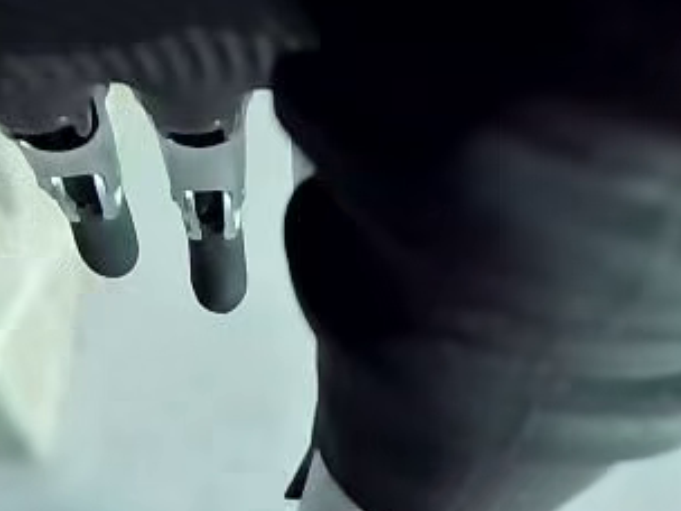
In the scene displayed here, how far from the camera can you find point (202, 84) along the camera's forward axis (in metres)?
0.098

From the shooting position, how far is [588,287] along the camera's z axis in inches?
2.51

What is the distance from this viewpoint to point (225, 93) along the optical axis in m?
0.101

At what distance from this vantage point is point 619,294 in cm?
6.4

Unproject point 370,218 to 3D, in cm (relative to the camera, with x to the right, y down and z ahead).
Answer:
(0.3, -0.3, 6.8)

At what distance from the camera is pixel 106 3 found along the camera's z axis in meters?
0.085

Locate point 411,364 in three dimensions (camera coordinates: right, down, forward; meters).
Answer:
(0.008, 0.012, 0.074)

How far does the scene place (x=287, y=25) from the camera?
72 mm

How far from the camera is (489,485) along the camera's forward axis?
3.12 inches

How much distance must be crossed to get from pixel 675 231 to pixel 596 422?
2.4 centimetres

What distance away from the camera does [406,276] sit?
0.068 metres

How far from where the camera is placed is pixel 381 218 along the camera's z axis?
67 mm

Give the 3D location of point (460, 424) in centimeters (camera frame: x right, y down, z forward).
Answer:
(1.4, 1.9, 7.6)

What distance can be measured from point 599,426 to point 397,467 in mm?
24

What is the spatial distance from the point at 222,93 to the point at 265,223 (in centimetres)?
18.0

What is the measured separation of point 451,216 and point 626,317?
20 millimetres

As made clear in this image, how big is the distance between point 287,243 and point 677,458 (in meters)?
0.214
